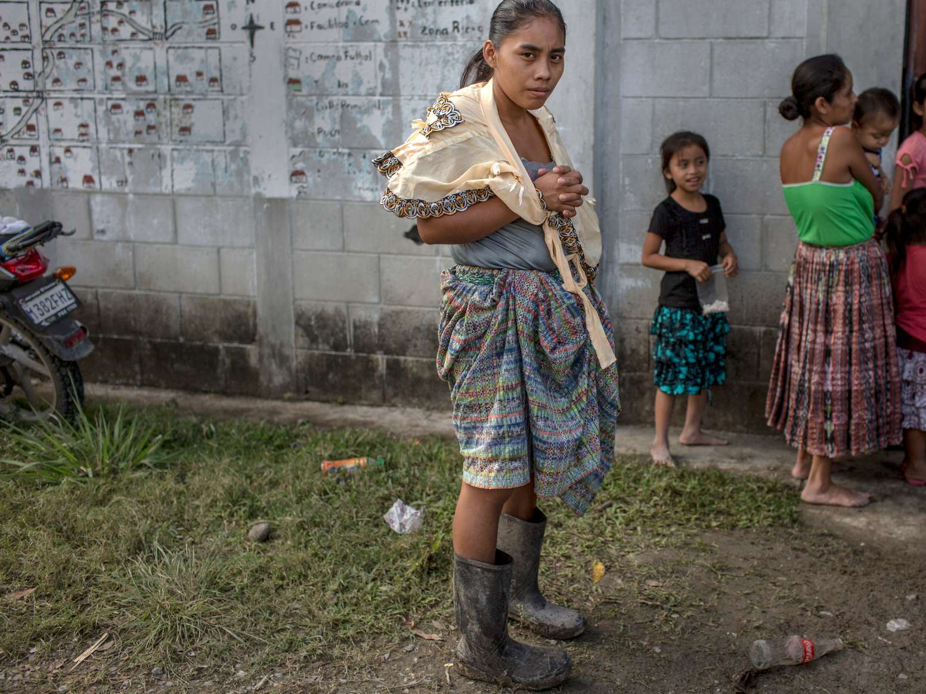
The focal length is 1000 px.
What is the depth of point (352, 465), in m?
4.46
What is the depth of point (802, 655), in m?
3.02
